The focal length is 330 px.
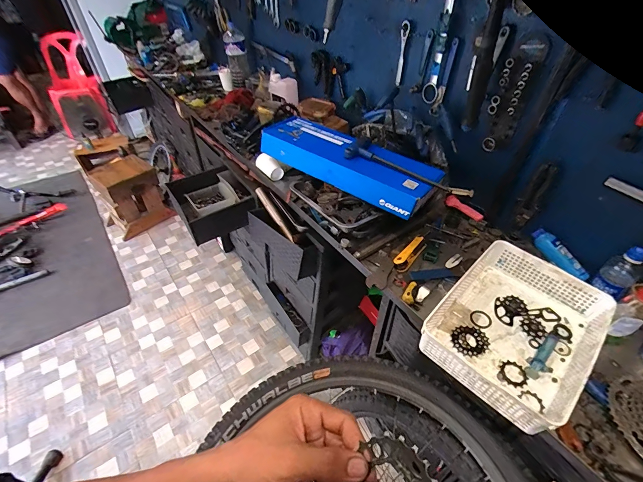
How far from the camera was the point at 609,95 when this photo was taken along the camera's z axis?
620 millimetres

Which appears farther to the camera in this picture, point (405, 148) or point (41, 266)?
point (41, 266)

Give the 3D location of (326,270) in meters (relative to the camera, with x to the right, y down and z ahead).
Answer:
(0.019, 0.104, 1.150)

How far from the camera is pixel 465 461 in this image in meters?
0.674

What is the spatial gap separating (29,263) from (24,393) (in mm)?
780

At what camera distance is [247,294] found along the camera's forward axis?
1.762m

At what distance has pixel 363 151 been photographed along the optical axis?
86.8cm

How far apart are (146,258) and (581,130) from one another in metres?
2.041

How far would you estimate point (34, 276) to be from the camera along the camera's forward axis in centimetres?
178.2

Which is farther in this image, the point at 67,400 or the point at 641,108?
the point at 67,400

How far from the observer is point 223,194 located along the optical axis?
1.423 metres

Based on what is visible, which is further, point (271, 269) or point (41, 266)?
point (41, 266)

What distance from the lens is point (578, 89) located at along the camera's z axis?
0.655m

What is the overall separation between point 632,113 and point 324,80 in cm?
92.7

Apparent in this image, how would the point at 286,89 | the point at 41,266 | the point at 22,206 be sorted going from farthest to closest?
the point at 22,206 > the point at 41,266 > the point at 286,89

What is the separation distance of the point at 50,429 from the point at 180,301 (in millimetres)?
700

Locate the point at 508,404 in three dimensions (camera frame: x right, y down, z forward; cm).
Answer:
(30.7, 26.8, 53.3)

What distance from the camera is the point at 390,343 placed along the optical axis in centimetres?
91.6

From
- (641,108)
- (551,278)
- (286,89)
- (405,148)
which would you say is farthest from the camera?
(286,89)

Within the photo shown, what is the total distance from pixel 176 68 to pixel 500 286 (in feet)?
6.227

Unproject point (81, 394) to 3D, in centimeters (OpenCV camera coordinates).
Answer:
(-102.5, 65.4, 138.7)

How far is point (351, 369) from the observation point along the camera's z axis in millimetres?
774

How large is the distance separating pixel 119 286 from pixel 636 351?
2.089 m
